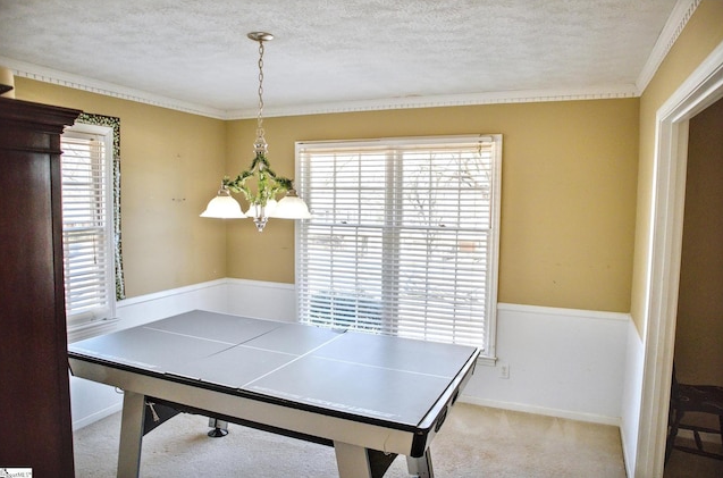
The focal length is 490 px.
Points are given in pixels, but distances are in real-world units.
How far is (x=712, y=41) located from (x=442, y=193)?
8.17 feet

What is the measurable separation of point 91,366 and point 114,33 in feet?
5.79

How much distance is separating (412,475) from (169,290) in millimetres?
2655

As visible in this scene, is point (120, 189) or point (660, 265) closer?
point (660, 265)

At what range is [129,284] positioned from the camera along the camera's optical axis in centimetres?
398

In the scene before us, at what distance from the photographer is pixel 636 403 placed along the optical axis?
2924mm

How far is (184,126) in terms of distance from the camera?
14.5 feet

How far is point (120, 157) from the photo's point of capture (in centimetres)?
382

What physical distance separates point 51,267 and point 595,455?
337 centimetres

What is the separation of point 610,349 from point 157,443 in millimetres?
3330

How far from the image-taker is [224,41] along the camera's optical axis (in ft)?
8.63

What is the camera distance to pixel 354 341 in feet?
9.89

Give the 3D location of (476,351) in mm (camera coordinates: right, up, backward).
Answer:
(664, -650, -2845)

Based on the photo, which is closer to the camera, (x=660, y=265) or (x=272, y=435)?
(x=660, y=265)

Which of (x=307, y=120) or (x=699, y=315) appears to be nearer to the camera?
(x=699, y=315)

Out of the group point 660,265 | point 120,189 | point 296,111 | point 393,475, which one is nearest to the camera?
point 660,265

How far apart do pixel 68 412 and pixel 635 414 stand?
295 centimetres

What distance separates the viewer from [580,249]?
3713 mm

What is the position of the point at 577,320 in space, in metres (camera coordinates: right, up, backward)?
(1.64, -0.62, -3.74)

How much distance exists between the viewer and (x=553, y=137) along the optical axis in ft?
12.2

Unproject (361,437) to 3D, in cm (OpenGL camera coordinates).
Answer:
(0, -82, -203)

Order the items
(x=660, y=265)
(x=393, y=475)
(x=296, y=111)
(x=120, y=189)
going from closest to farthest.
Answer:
(x=660, y=265)
(x=393, y=475)
(x=120, y=189)
(x=296, y=111)

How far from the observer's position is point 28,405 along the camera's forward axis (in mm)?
1264
